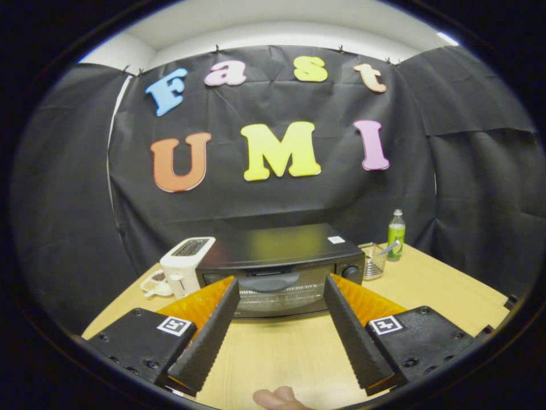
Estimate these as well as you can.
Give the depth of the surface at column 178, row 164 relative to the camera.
About 73.5 centimetres
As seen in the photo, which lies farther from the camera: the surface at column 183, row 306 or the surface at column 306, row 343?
The surface at column 306, row 343
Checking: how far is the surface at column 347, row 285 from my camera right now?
About 11.7 centimetres
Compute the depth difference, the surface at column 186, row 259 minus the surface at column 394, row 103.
About -32.6 centimetres
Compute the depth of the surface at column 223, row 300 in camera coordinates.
About 10.5 centimetres
